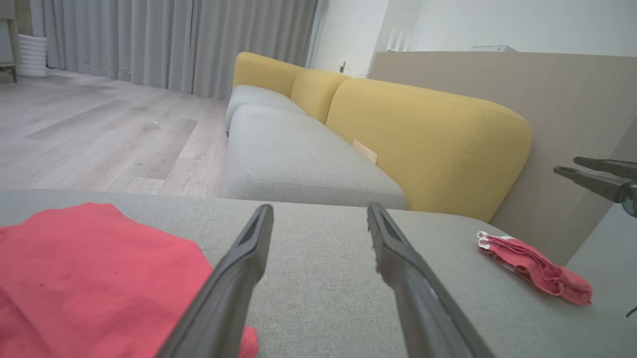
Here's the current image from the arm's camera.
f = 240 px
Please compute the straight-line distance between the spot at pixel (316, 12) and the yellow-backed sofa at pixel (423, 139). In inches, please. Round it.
127 inches

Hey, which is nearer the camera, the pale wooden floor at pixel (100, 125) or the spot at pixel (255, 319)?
the spot at pixel (255, 319)

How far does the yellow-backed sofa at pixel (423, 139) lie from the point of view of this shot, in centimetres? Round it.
83 centimetres

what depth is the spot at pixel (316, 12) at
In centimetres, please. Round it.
317 centimetres

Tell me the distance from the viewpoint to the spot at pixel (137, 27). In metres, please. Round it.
2.72 metres

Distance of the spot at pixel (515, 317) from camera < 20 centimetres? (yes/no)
no

